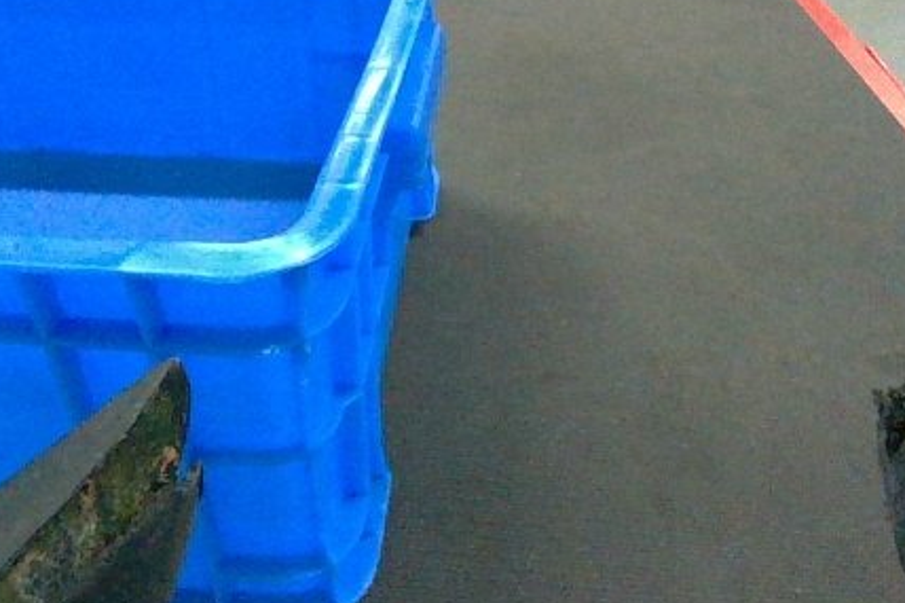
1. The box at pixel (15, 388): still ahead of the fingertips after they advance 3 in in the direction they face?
yes
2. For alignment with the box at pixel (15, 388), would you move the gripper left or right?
left
